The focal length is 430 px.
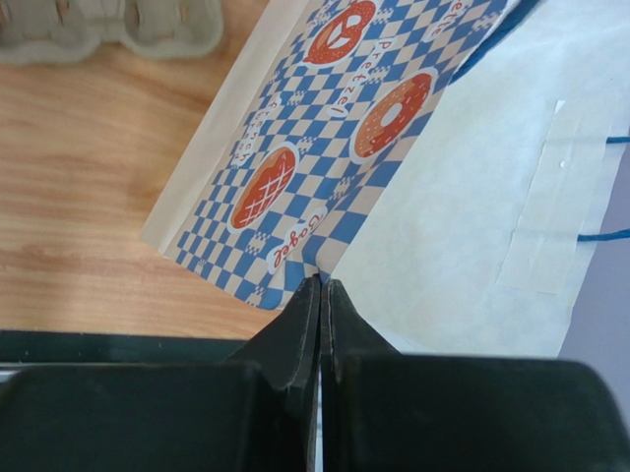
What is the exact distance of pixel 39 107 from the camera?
0.383 m

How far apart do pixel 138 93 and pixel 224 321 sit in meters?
0.261

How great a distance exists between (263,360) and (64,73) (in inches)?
16.53

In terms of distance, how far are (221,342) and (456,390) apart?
0.493m

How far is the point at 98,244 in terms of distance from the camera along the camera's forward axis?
421 mm

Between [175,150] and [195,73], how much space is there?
85mm

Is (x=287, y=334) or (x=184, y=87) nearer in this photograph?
(x=287, y=334)

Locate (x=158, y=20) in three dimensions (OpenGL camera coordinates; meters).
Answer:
(-0.155, 0.214, -0.418)

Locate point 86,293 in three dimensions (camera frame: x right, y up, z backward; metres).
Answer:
(-0.226, -0.057, -0.420)

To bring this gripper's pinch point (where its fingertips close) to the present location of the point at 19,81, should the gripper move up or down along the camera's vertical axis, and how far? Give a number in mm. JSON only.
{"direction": "up", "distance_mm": 154}

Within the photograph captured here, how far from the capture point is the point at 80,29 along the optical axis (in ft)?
1.275

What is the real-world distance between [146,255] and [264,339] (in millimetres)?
393

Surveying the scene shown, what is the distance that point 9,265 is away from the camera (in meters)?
0.387

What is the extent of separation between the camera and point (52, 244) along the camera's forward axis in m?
0.401

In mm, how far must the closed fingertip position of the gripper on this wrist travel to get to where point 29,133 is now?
365

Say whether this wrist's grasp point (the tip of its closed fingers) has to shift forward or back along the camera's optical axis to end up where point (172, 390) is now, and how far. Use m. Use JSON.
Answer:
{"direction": "back", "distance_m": 0.117}

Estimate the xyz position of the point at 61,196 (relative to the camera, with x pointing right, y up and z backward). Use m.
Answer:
(-0.239, 0.038, -0.400)

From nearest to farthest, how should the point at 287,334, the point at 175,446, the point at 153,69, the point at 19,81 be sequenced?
1. the point at 175,446
2. the point at 287,334
3. the point at 19,81
4. the point at 153,69

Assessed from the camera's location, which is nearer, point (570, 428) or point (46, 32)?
point (570, 428)

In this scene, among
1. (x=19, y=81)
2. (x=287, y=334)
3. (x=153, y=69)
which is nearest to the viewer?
(x=287, y=334)

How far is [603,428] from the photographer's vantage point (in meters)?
0.030

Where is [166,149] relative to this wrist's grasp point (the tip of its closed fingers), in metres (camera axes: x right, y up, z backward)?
(-0.155, 0.106, -0.291)

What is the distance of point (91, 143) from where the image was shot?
1.333ft

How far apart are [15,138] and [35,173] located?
0.112ft

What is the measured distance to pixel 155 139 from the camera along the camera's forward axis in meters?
0.434

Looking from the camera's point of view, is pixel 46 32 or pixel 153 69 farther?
pixel 153 69

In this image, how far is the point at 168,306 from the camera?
46.1 cm
